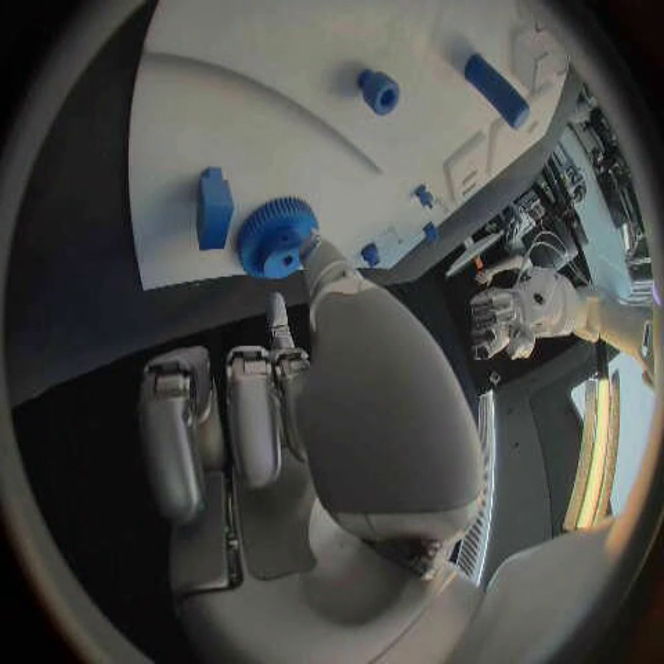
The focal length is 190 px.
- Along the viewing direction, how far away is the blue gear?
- 11.0 cm from the camera.
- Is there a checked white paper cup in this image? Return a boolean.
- false
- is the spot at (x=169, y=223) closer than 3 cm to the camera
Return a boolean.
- false
